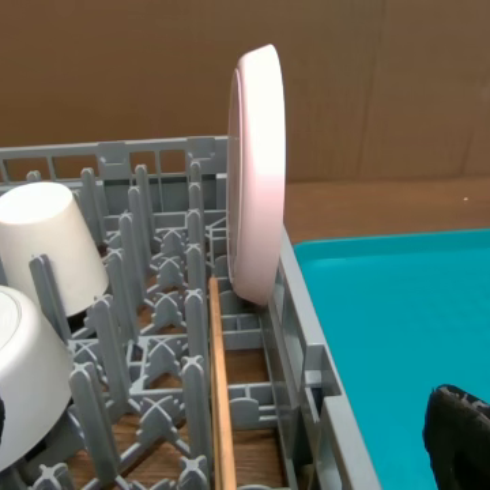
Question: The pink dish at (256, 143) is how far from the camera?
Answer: 23.9 cm

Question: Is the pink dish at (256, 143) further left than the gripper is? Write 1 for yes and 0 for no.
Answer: 0

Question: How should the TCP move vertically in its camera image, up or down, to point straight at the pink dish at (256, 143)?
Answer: up

